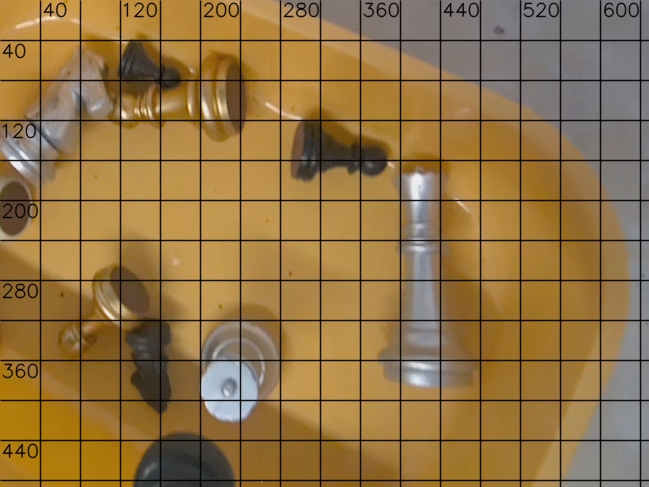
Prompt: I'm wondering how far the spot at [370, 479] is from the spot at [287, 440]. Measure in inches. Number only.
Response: 1.2

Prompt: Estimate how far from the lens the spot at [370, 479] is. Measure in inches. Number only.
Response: 9.9

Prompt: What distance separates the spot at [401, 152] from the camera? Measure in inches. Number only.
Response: 9.6

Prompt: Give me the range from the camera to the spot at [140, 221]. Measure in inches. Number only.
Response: 9.6

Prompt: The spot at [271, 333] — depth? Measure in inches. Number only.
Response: 9.8

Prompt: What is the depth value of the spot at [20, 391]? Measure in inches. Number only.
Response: 8.9

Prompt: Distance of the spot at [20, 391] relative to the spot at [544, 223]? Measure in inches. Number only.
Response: 7.5

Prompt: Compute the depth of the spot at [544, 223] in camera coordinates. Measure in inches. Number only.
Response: 8.9

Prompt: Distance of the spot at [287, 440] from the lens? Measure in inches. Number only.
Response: 9.8

